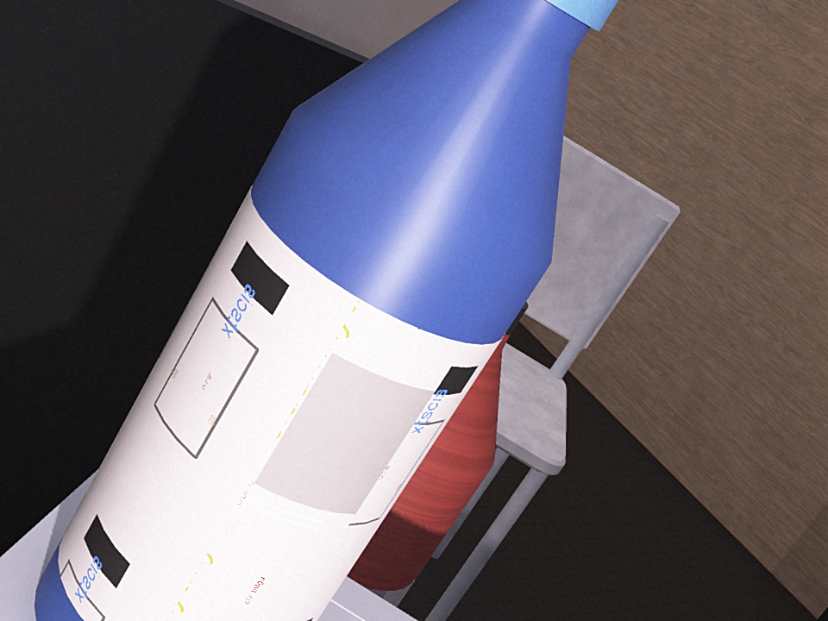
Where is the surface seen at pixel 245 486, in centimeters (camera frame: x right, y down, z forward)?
(-3.6, 3.8, 23.7)

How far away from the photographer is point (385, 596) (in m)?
0.557

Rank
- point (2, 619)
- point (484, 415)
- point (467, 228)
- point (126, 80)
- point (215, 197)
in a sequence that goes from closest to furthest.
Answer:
point (467, 228) < point (2, 619) < point (484, 415) < point (126, 80) < point (215, 197)

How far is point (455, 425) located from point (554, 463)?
1.237 m

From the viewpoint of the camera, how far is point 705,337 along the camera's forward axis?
344.9 cm

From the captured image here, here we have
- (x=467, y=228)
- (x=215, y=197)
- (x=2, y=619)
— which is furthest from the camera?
(x=215, y=197)

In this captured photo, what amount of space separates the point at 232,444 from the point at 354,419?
0.088 ft

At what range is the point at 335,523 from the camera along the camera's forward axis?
246 millimetres

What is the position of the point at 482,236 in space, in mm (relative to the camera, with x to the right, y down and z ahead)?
(14, -15, 221)

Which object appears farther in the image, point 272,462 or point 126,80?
point 126,80

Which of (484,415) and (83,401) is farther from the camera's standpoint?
(83,401)

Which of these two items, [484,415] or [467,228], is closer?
[467,228]

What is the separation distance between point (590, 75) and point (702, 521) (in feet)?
5.408

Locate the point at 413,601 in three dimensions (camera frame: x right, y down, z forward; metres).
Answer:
(-0.001, 0.543, 2.056)

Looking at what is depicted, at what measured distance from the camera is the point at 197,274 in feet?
2.239

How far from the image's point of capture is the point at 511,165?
223 mm

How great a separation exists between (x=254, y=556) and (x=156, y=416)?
0.126ft

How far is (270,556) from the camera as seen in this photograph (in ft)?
0.802

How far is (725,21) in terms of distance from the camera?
359.8 centimetres

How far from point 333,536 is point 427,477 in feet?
0.909

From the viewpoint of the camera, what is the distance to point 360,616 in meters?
0.342

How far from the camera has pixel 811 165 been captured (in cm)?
329.8

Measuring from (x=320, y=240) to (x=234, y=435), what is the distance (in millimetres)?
47
